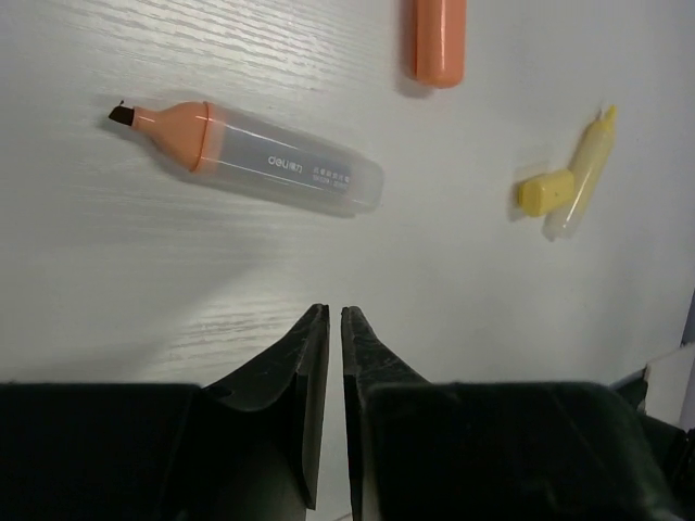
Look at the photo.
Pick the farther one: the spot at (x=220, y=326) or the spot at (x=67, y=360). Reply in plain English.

The spot at (x=220, y=326) is further away.

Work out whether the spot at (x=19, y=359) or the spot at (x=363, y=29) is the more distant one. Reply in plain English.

The spot at (x=363, y=29), I'd say.

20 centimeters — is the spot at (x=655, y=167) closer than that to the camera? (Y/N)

N.

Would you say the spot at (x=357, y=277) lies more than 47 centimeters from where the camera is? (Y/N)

N.

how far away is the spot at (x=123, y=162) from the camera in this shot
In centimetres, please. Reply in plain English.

Maybe 12.9 centimeters.

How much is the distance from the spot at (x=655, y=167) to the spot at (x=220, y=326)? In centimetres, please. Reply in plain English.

It's about 41.9 centimeters.

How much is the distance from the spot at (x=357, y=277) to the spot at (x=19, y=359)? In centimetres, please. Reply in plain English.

About 12.6 centimeters.

